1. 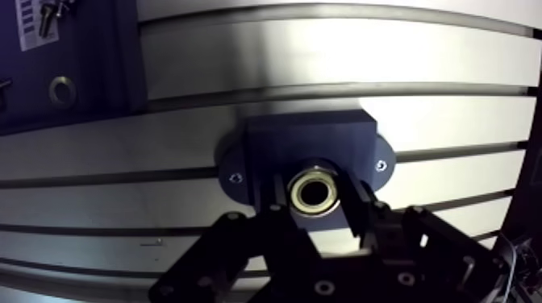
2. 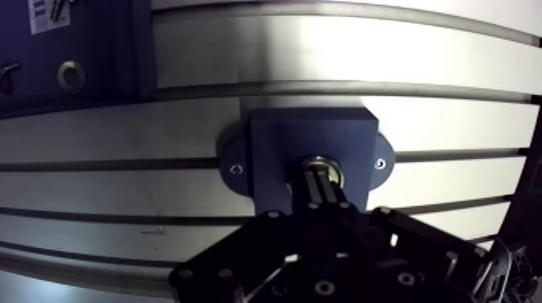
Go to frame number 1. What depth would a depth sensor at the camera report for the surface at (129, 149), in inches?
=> 7.8 inches.
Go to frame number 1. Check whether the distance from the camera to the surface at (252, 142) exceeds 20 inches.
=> Nope.
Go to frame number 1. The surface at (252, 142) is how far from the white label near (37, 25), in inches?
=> 6.4 inches.
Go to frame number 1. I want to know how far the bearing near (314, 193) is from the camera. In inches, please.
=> 7.1 inches.
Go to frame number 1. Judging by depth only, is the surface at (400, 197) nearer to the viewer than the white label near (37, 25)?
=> Nope.
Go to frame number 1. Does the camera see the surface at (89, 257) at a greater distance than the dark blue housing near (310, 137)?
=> Yep.
